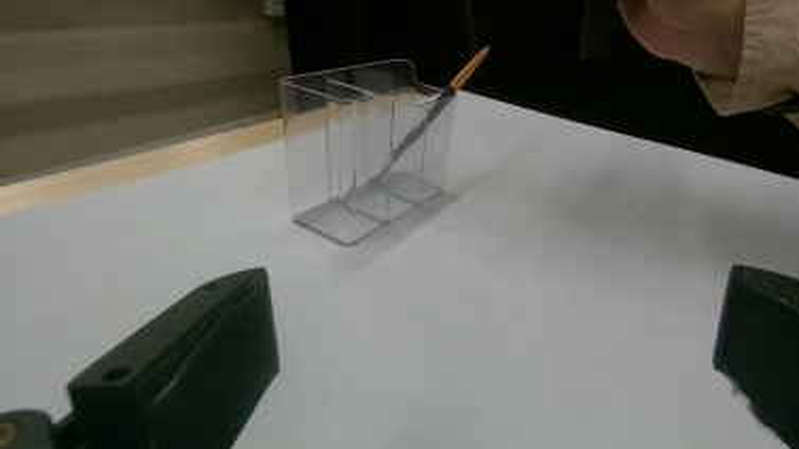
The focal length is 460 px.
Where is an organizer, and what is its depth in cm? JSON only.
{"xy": [365, 119], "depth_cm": 27.8}
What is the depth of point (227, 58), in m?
1.54
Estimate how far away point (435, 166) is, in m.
0.37
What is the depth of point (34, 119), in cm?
117.4
